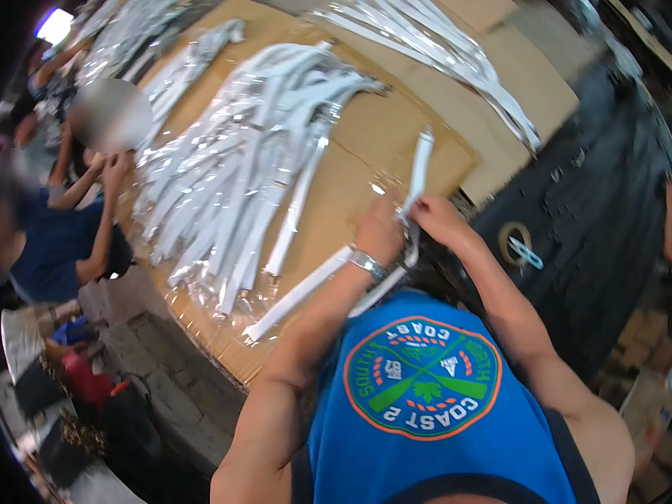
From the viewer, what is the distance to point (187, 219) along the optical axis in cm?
50.0

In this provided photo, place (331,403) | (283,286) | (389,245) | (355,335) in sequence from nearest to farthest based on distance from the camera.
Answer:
(331,403) → (355,335) → (389,245) → (283,286)

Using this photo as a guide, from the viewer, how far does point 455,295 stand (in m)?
0.567

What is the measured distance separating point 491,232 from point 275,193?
505 millimetres

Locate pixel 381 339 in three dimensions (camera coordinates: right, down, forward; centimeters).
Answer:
(5.9, 11.6, 32.6)

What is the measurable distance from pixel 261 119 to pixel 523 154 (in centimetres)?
57.8

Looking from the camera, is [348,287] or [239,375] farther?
[239,375]

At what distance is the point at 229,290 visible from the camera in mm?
531

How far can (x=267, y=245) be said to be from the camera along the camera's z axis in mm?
523

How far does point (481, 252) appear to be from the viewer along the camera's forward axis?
0.341 meters

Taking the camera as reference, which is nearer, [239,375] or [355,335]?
[355,335]

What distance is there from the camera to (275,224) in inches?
20.30

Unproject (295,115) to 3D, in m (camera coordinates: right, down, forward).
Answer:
(-0.078, -0.248, 0.421)

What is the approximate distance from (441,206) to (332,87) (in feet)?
1.024

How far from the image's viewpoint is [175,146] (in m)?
0.488

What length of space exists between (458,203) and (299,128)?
1.188 ft

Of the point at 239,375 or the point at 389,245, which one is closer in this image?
the point at 389,245

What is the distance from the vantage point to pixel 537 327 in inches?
11.00

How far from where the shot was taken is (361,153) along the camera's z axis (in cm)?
49.2

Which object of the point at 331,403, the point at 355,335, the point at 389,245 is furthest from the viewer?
the point at 389,245

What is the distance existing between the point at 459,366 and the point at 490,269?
0.157 m

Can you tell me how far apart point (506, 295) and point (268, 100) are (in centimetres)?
50.6

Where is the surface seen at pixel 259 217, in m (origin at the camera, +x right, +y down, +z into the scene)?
(-0.156, -0.071, 0.507)
